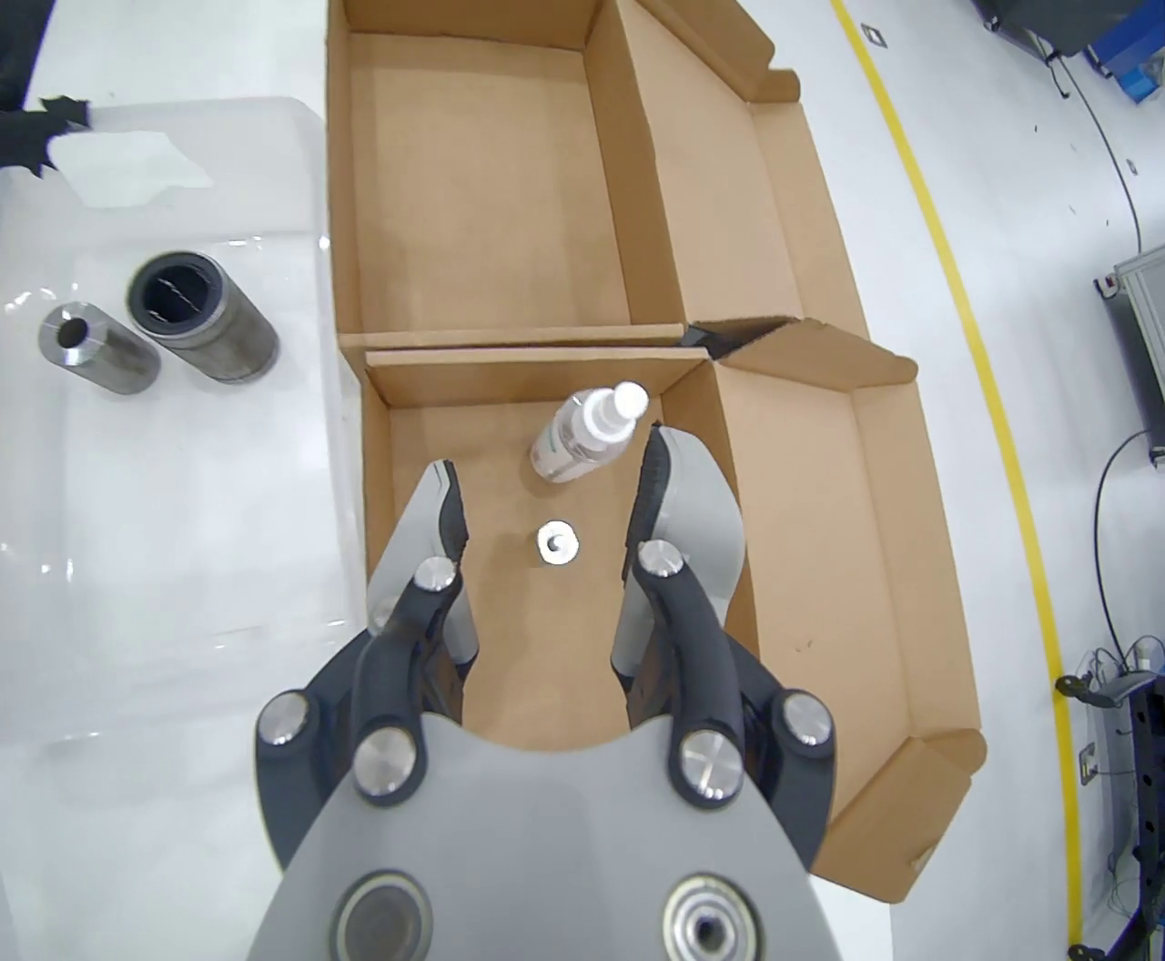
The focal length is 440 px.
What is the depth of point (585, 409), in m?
0.205
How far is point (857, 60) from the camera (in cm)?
152.8
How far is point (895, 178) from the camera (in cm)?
143.8
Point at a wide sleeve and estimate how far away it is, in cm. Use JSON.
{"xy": [202, 314], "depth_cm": 21.5}
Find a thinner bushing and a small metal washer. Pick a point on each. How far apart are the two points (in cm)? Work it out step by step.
Thinner bushing: at (95, 348), depth ≈ 21.8 cm
Small metal washer: at (560, 543), depth ≈ 29.8 cm
Difference in the image plane ≈ 27.6 cm
Depth difference = 29.8 − 21.8 = 8.0 cm
Straight-line distance = √(difference in the image plane² + depth difference²) = √(27.6² + 8.0²) = 28.7 cm
